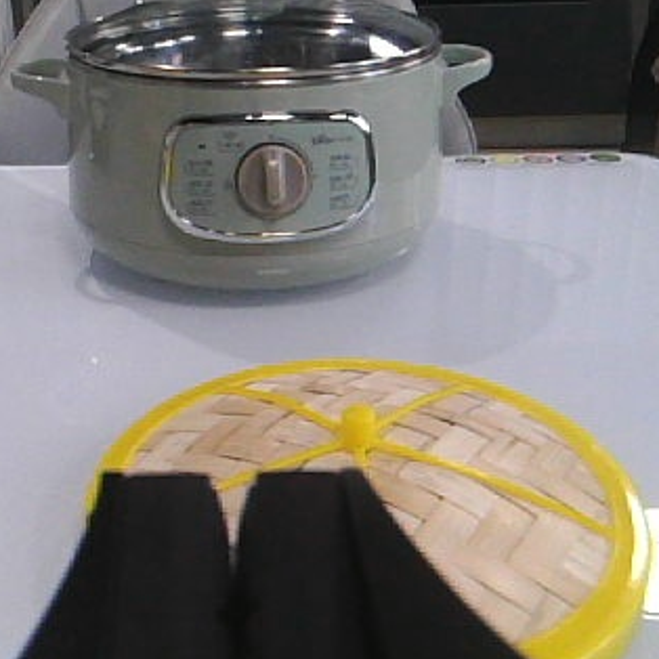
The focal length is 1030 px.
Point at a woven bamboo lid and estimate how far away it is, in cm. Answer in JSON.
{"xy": [525, 515], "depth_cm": 38.2}
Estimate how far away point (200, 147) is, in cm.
56.9
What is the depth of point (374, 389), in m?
0.468
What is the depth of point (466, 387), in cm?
48.2
